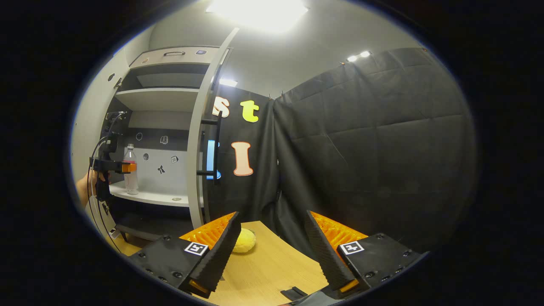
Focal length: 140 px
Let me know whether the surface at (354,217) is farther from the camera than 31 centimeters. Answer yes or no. Yes.
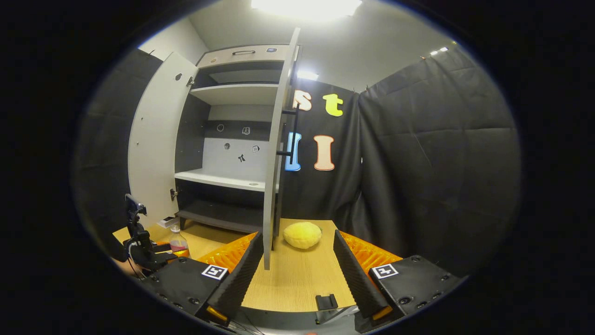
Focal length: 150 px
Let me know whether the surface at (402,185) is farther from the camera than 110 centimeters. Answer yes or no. No.
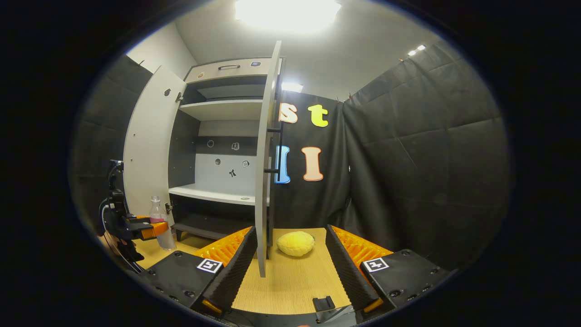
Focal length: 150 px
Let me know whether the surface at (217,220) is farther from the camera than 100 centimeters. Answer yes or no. No.
